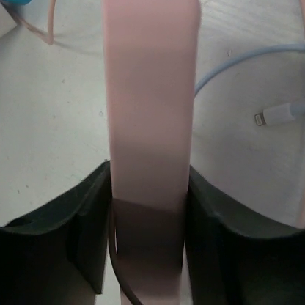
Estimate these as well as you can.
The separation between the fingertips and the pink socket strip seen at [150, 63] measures 7.2 cm.
